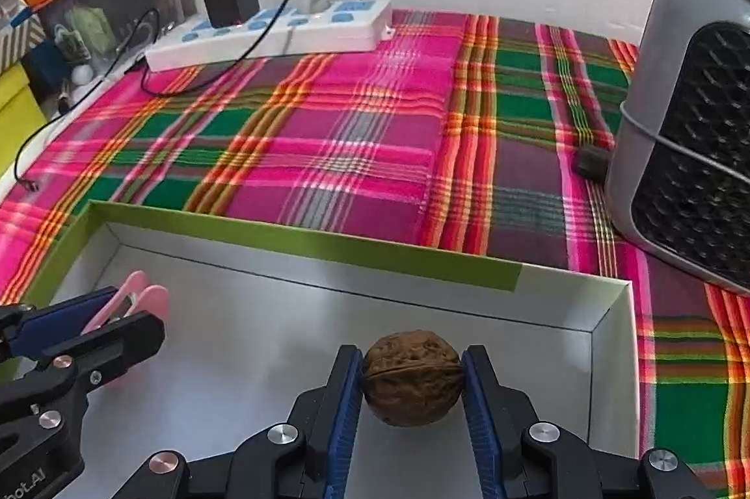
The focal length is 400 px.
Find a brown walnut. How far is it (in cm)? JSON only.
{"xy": [412, 376], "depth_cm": 10.4}
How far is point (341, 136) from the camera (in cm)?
22.3
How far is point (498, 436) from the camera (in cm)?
7.4
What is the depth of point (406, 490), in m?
0.112
